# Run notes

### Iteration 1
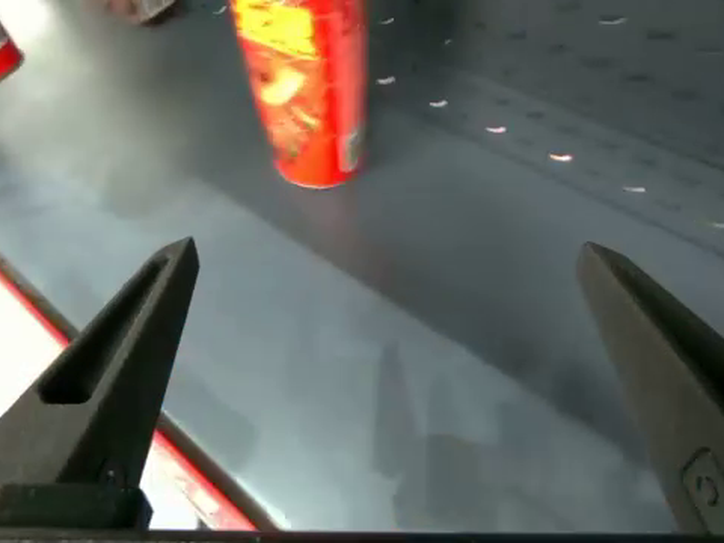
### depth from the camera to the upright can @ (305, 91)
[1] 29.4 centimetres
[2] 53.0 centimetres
1

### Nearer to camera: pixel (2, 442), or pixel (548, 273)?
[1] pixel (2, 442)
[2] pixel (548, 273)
1

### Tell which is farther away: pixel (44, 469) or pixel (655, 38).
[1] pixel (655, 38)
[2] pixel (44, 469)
1


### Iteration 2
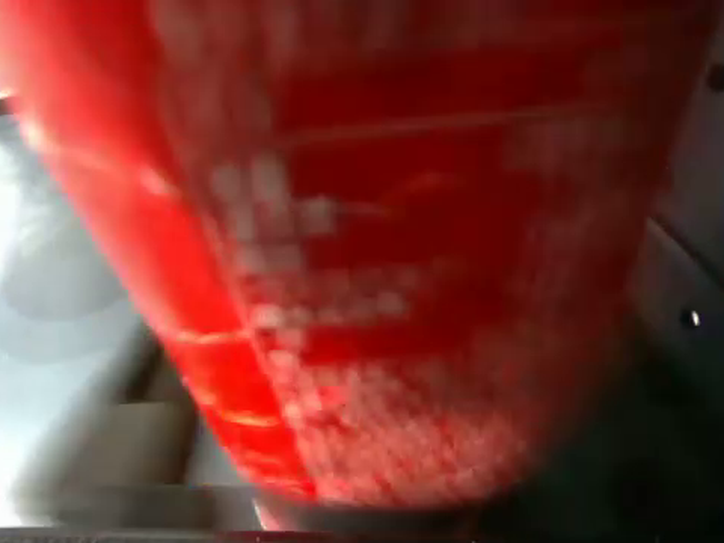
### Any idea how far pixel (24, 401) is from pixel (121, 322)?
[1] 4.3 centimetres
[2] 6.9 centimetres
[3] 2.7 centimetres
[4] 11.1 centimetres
1


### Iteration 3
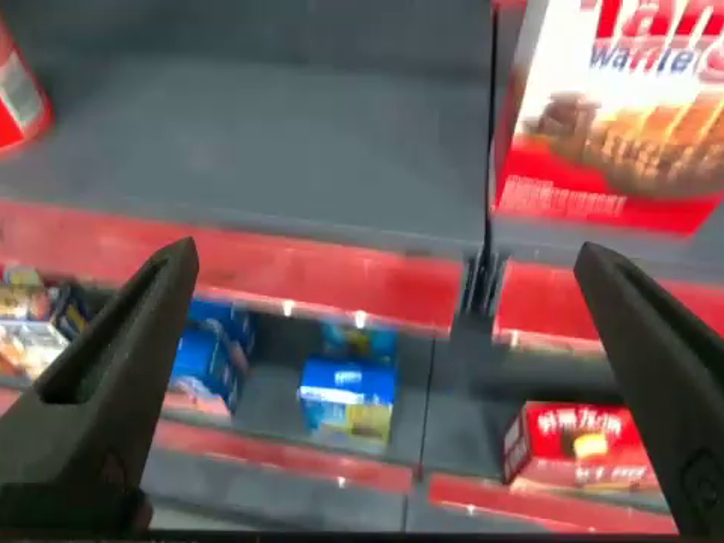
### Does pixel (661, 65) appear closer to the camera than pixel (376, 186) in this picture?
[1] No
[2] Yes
2

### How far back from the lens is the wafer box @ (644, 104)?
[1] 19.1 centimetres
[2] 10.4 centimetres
1

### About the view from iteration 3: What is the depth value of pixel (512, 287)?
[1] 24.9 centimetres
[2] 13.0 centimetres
1

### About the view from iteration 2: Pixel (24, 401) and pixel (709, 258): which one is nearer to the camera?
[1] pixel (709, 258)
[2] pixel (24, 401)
1

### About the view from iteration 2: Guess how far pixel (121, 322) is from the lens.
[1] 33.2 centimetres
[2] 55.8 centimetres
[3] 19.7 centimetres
3

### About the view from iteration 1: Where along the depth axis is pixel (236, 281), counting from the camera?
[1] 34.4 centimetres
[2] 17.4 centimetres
1

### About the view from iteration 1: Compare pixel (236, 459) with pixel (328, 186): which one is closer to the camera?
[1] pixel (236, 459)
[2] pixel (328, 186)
1

